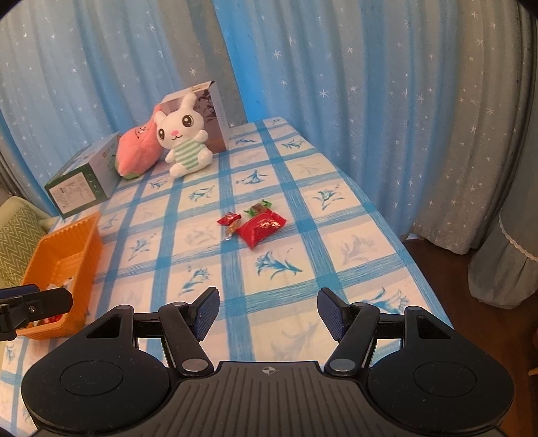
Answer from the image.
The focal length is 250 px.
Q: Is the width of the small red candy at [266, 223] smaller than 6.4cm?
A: yes
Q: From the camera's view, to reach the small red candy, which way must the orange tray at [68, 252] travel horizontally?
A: right
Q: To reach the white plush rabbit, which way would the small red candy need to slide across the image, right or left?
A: left
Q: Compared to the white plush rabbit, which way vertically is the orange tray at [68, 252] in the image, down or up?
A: down
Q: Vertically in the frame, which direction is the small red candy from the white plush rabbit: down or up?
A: down
